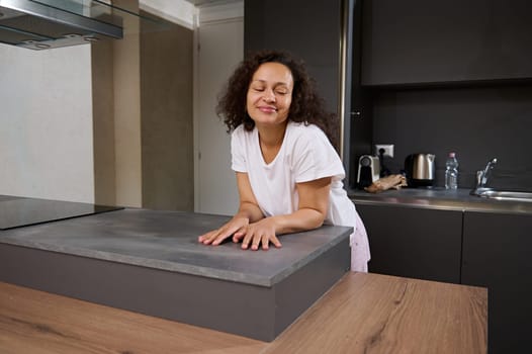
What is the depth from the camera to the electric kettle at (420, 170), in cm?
273.0
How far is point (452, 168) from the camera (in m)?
2.78
